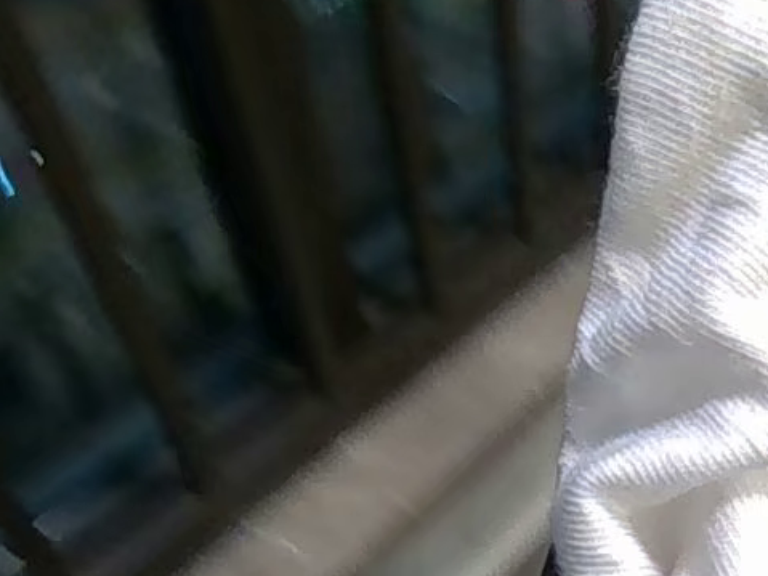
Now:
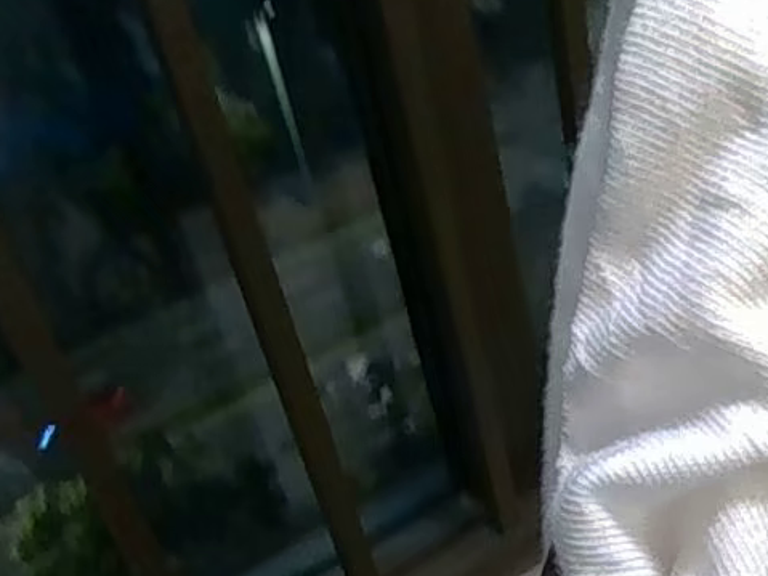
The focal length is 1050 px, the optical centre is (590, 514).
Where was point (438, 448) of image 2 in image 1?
[248, 306]
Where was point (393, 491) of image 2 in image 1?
[208, 360]
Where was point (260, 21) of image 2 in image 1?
out of view
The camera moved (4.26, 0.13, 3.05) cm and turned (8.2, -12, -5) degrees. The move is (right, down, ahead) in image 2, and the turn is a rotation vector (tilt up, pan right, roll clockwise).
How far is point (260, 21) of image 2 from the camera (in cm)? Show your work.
Same point in image 1: out of view, so can't triangulate
Depth ~ 59.6 cm
